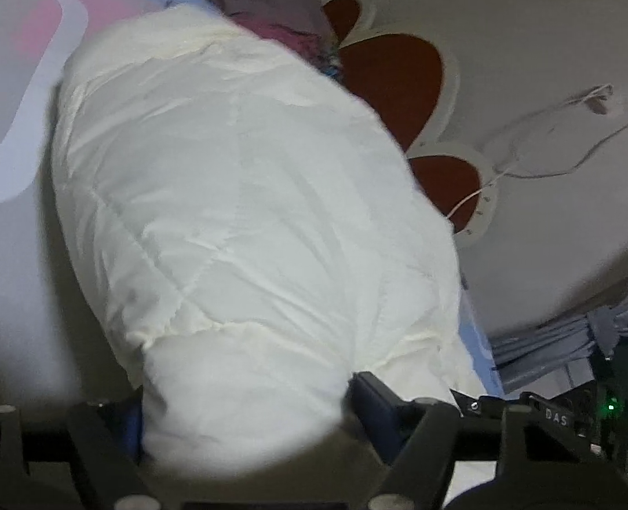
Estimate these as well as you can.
The scene depth at the red flower-shaped headboard @ x=391, y=68 is 1.55 metres.
From the viewpoint of this photo, pixel x=616, y=238 is 1.03 metres away.
The Euclidean distance from pixel x=489, y=94 to the red flower-shaped headboard @ x=391, y=68 measures 0.40 metres.
As far as I can tell, pixel x=416, y=43 is 1.52 metres from the camera.
Pixel x=489, y=94 appears at a camera distance of 1.35 metres.
When pixel x=362, y=48 and pixel x=559, y=140 are compared by camera distance, the farther is pixel x=362, y=48.
